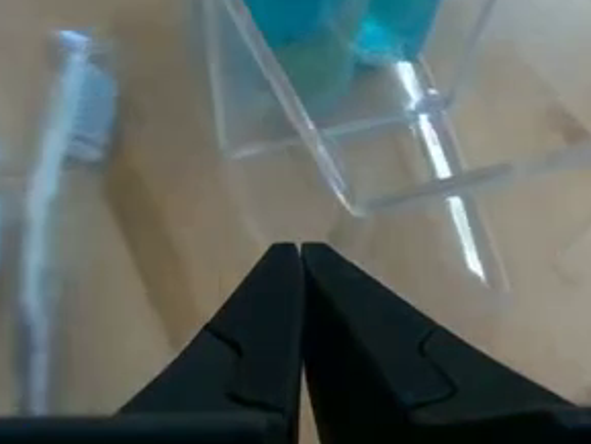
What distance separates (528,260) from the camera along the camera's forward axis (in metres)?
0.178

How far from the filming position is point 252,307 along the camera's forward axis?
0.268 ft

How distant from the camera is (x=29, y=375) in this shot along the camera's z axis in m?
0.156

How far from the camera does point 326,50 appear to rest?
19.5 centimetres

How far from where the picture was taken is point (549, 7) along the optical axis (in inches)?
8.47

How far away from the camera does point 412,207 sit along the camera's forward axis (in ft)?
0.598

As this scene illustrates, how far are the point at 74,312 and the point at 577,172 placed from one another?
0.460 feet

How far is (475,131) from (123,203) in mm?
101

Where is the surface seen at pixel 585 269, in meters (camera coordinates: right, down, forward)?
(0.074, 0.012, 0.178)

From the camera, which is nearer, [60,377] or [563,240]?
[60,377]

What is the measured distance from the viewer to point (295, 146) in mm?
188

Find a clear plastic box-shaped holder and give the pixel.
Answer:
[418, 46]

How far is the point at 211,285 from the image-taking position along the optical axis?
0.557 ft

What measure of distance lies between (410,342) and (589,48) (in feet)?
0.557

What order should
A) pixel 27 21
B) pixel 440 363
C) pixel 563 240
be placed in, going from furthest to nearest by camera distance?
pixel 27 21 → pixel 563 240 → pixel 440 363

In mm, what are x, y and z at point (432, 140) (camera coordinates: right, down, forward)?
(39, -24, 192)

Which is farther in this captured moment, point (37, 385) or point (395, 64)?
point (395, 64)

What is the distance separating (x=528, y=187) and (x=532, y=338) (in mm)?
42
